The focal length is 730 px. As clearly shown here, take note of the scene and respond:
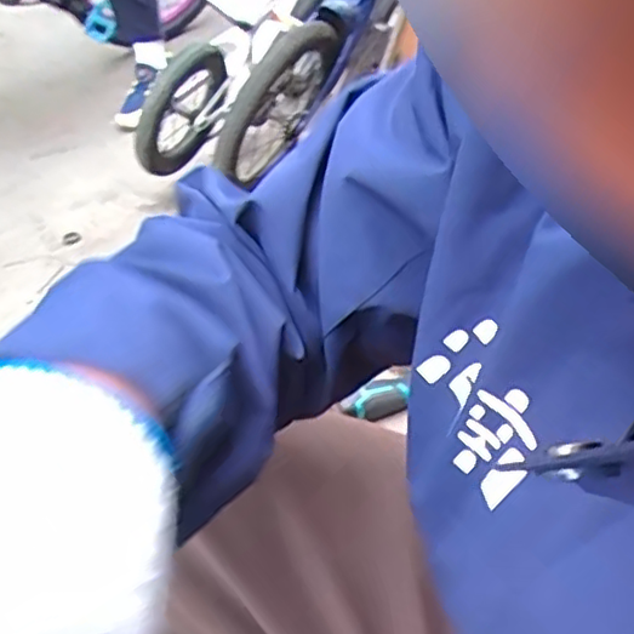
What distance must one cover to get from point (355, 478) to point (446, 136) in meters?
0.241

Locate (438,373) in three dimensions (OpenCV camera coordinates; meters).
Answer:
(0.048, 0.023, 0.293)

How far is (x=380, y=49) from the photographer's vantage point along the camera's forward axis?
58.88 inches

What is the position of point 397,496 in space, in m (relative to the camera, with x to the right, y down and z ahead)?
(0.050, 0.112, 0.462)

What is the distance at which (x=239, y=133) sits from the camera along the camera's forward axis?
4.068 ft

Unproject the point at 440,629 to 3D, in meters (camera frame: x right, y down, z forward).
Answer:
(0.071, 0.180, 0.425)

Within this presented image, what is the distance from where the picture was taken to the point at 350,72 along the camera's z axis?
1408 millimetres

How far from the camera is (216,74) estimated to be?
133.4 cm

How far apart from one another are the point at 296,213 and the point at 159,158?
1108 mm

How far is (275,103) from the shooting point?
4.474 feet

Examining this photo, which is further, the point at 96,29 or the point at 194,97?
the point at 96,29

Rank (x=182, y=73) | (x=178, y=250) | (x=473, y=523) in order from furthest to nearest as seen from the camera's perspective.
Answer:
(x=182, y=73), (x=178, y=250), (x=473, y=523)

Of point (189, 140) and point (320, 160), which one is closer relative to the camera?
point (320, 160)

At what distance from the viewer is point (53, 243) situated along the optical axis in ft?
4.814

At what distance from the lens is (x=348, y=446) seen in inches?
18.28

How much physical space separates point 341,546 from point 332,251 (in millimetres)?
205

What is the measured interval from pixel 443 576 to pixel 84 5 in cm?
166.0

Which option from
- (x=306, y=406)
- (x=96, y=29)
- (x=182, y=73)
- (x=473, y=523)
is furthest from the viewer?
(x=96, y=29)

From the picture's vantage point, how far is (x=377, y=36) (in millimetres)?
1492

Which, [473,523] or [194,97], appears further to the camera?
[194,97]

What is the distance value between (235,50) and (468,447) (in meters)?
1.324

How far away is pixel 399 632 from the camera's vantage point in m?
0.424
